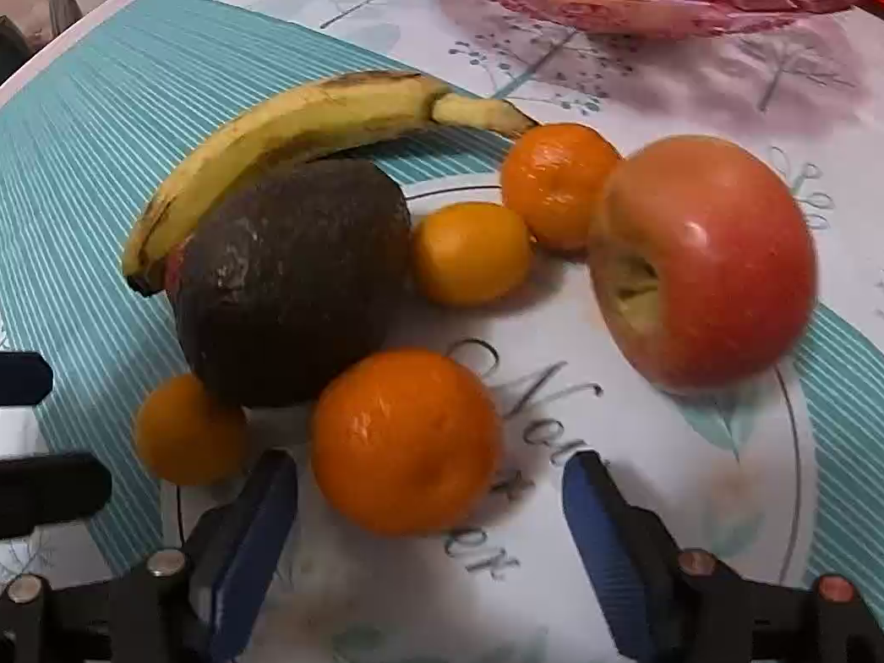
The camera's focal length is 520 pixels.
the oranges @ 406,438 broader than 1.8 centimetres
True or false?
true
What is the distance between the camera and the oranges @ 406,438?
Somewhere near 0.104 metres.
